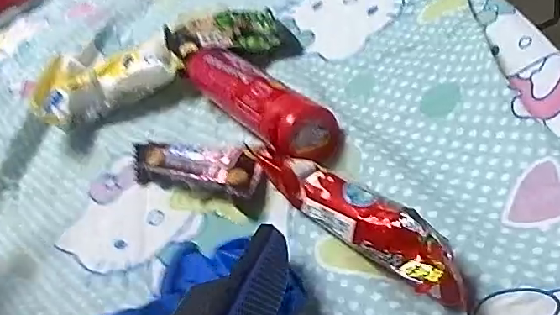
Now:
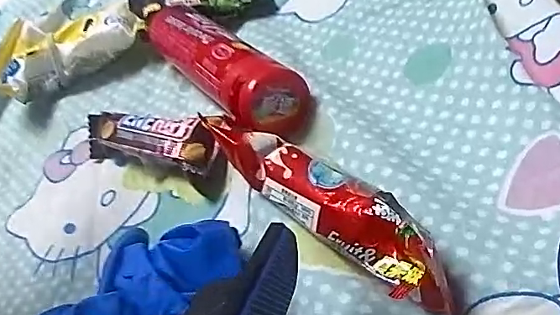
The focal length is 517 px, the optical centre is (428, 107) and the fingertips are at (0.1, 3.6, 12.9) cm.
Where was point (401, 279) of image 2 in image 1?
[424, 278]
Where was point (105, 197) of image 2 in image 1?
[152, 217]
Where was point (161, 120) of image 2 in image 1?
[205, 149]
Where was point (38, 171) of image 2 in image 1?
[83, 194]
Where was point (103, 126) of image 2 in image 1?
[150, 154]
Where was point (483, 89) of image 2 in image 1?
[488, 122]
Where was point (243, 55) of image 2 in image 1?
[280, 93]
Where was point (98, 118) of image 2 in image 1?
[145, 146]
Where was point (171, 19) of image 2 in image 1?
[210, 59]
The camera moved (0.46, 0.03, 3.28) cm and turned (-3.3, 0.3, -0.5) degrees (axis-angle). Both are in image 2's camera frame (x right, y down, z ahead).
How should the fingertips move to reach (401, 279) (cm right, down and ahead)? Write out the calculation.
Same point in image 1: (424, 278)
Lens distortion: small
Corrected for the turn = (424, 278) rotated by (3.3, -0.3, 0.5) degrees = (420, 246)
Disparity in y = 246 - 279 = -33 px
Pixels from centre = 246 - 107 = 139 px
Depth = (focal length * move down - pixels from centre * move ahead) / disparity = (517 * 0.03 - 139 * 3.28) / (-33) = (15.51 - 455.92) / (-33) = -440.41 / (-33) = 13.3 cm
Right of the camera ~ -0.7 cm
Down from the camera ~ 4.6 cm
From the fingertips = (right, down, depth) - fingertips = (-0.7, 4.6, 13.3) - (0.1, 3.6, 12.9) = (-0.8, 1.0, 0.4) cm
If I closed now, would that point be between the fingertips? maybe
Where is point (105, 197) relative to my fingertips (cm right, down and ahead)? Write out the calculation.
Same point in image 1: (152, 217)
Lens distortion: too large to triangulate
Depth by eye ~ 18.4 cm
Right of the camera ~ -13.6 cm
Down from the camera ~ 3.8 cm
From the fingertips = (right, down, depth) - fingertips = (-13.6, 3.8, 18.4) - (0.1, 3.6, 12.9) = (-13.7, 0.2, 5.5) cm
If I closed now, would that point be between the fingertips? no
